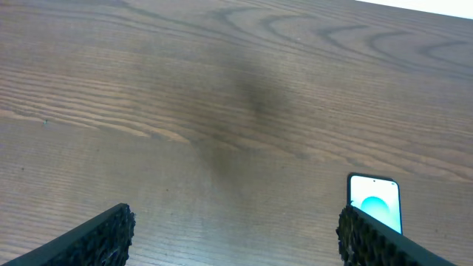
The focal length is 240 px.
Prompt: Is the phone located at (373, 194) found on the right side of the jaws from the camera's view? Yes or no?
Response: yes

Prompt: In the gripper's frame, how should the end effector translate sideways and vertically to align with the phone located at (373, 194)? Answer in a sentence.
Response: In the gripper's own frame, pointing the fingers straight at the phone located at (373, 194) calls for a shift of 0.198 m to the right and 0.162 m down.

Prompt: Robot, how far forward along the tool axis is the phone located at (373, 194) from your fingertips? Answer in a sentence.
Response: Projected onto the approach axis, the distance from the fingertips to the phone located at (373, 194) comes to 0.203 m.

